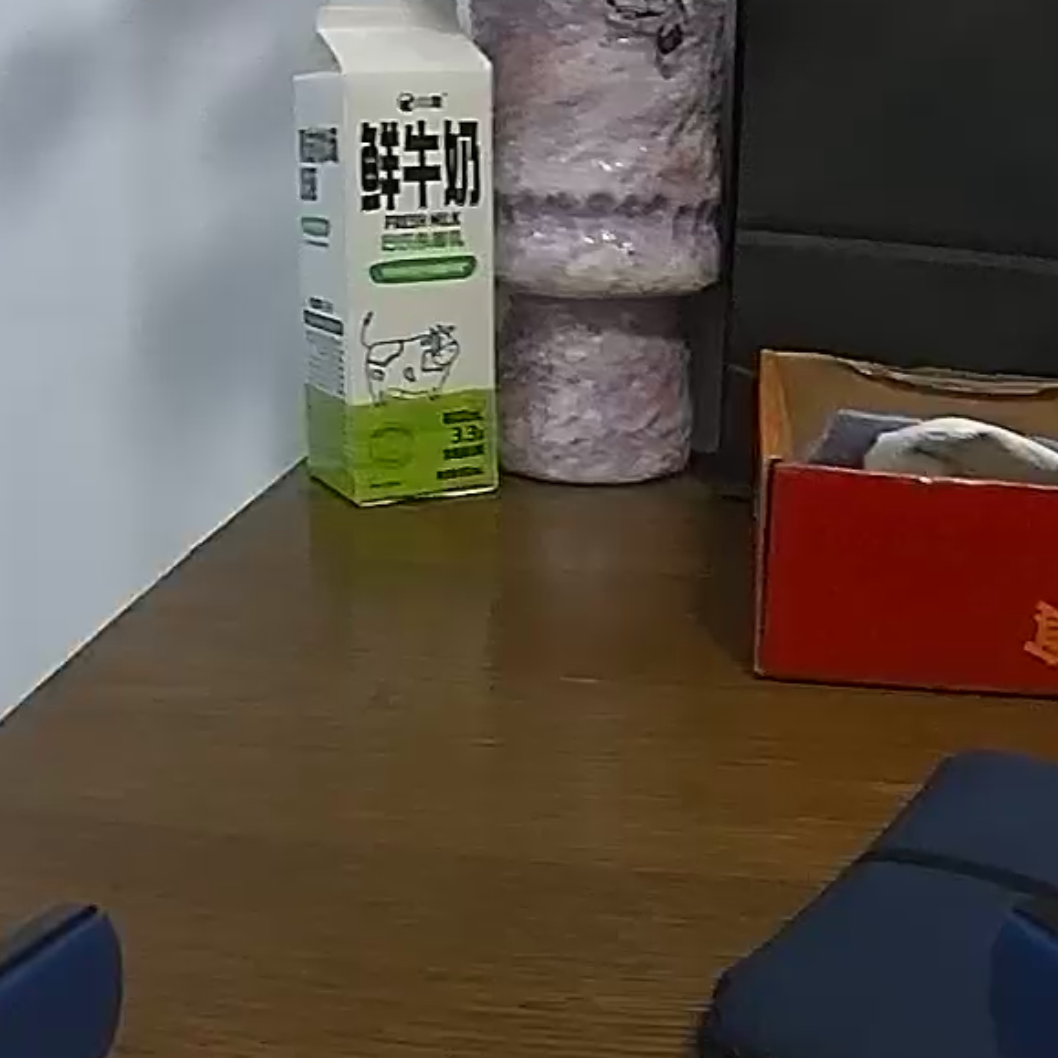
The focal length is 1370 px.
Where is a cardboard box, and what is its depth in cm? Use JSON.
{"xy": [885, 576], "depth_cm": 41.5}
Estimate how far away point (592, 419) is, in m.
0.653
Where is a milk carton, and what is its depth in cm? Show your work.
Location: (397, 106)
Edges: (301, 250), (491, 245)
Span in pixels = sqrt((491 - 301)**2 + (250 - 245)**2) = 190 px
Physical span ~ 8.6 cm
Depth = focal length * physical span / span in pixels = 1370 * 8.6 / 190 = 62.0 cm
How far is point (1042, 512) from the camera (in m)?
0.400
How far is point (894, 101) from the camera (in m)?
0.593
